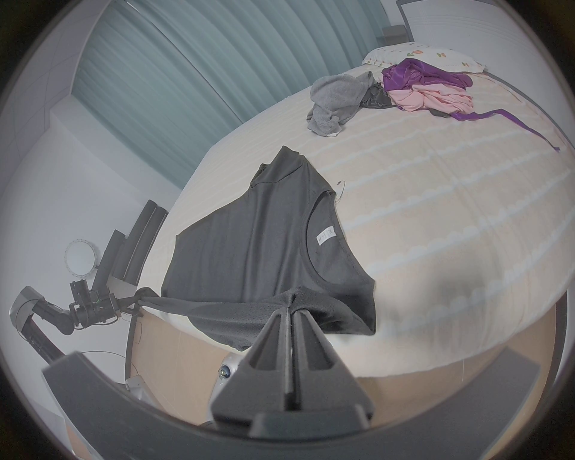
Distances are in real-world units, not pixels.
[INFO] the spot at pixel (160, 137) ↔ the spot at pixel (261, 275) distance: 233.2 cm
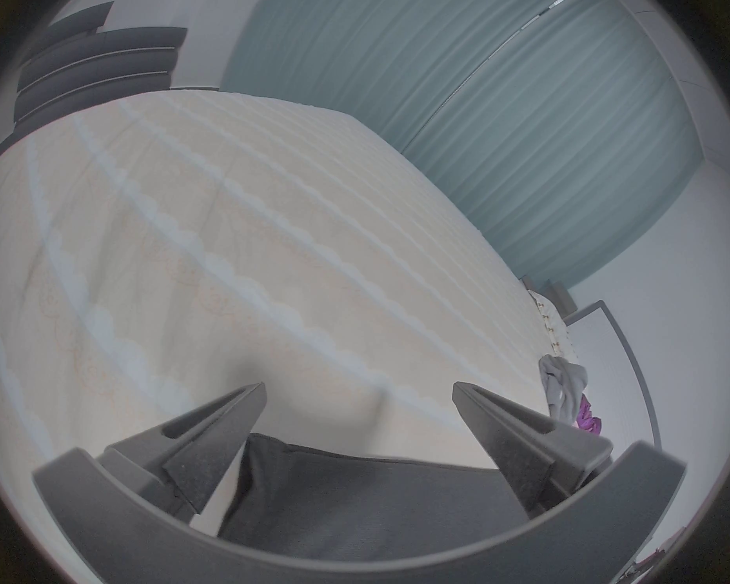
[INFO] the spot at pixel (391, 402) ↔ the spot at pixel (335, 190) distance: 25.8 cm
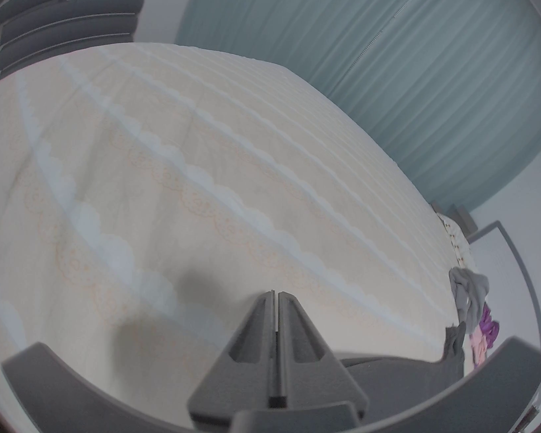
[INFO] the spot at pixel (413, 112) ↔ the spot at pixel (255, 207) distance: 147.9 cm
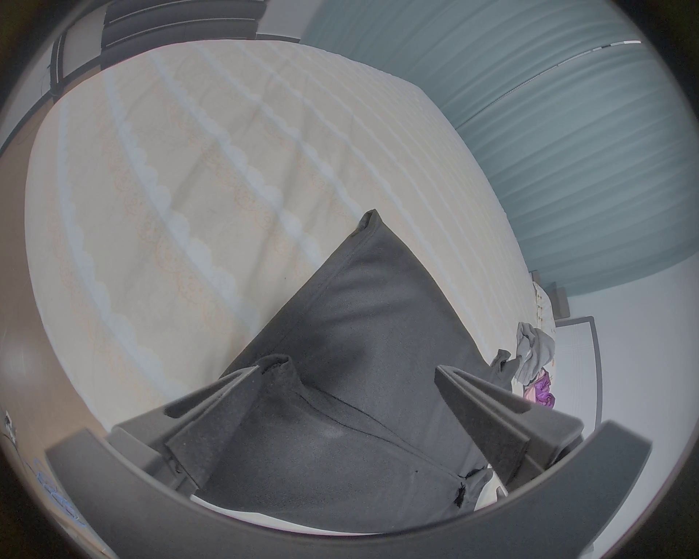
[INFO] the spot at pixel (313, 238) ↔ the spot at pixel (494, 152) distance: 153.1 cm
